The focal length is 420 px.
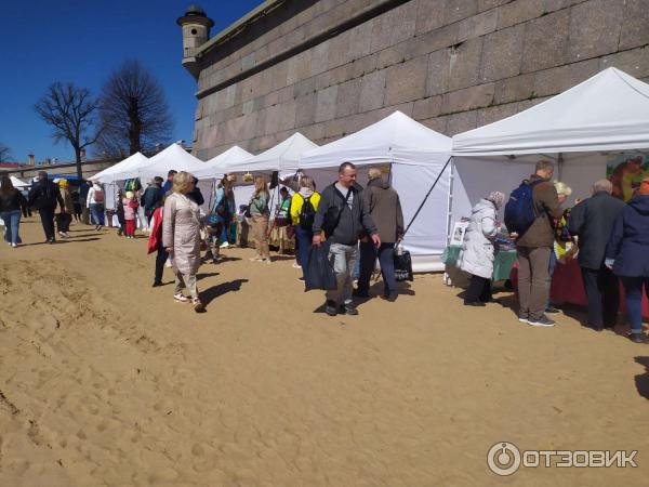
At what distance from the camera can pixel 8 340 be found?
402 centimetres

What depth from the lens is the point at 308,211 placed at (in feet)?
20.3

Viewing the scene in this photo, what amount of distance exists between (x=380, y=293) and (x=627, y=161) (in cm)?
400

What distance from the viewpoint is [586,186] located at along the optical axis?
6996mm

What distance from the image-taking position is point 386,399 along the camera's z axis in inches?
124

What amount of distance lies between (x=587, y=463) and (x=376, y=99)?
10325 mm

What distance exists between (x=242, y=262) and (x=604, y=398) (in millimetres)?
6650

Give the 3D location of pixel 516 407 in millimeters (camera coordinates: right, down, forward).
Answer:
(1382, 1179, 3053)

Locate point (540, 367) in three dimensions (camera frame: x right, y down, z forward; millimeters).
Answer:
(1894, 1087, 3723)

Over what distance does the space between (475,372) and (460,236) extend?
3.21 m

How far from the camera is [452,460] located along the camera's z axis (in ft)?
8.09

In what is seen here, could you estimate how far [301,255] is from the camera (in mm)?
6609

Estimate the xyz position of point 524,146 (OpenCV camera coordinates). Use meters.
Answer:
(2.56, -1.24, 5.44)

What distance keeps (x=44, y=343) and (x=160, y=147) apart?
1456 inches

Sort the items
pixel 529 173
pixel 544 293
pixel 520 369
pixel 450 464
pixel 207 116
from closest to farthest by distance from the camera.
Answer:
1. pixel 450 464
2. pixel 520 369
3. pixel 544 293
4. pixel 529 173
5. pixel 207 116

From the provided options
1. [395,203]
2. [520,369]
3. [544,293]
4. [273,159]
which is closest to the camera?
[520,369]

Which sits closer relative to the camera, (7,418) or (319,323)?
(7,418)

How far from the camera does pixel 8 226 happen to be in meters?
9.62

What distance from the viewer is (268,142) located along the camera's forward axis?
15742 mm

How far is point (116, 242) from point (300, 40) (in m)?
8.87

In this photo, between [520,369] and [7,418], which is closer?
[7,418]

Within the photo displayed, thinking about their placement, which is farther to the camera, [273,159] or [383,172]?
[273,159]

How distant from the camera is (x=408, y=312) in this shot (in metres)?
5.35
